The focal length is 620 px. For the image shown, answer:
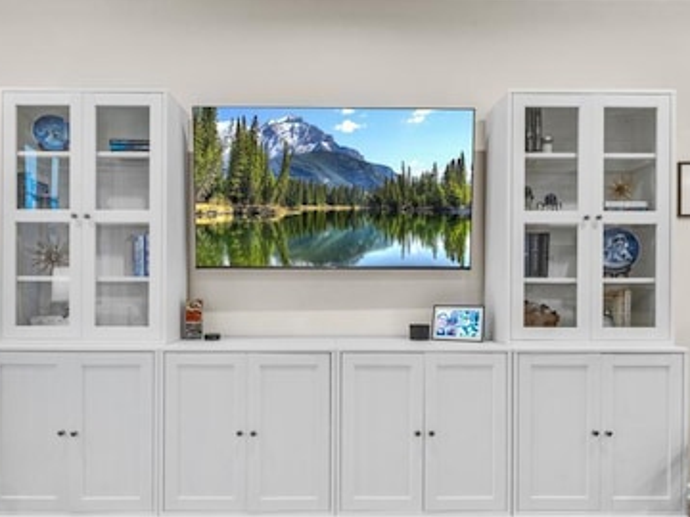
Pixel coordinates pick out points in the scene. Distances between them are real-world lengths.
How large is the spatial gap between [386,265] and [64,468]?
1.85 metres

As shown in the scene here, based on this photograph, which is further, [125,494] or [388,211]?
[388,211]

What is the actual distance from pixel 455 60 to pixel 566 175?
2.98ft

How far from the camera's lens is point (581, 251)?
3.00 metres

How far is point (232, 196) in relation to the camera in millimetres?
3267

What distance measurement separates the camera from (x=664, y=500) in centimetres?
288

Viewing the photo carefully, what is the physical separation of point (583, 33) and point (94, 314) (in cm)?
294

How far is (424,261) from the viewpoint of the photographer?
3.30 m

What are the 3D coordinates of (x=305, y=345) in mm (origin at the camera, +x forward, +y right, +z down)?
(2893, -185, 411)

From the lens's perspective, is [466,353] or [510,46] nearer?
[466,353]

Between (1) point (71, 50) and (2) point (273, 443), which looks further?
(1) point (71, 50)

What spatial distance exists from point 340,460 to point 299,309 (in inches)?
34.2

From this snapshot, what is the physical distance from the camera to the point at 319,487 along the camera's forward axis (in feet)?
9.29

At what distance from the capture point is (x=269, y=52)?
134 inches

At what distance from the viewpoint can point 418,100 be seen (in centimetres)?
342

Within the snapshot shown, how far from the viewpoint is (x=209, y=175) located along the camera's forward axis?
325cm

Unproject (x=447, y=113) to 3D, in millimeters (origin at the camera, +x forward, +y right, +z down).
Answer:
(3309, 538, -758)

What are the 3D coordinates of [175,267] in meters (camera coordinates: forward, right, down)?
(3.10, -0.85, 0.05)

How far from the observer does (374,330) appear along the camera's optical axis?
336cm

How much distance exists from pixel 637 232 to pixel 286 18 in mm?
2131

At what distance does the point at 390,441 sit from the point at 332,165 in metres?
1.44
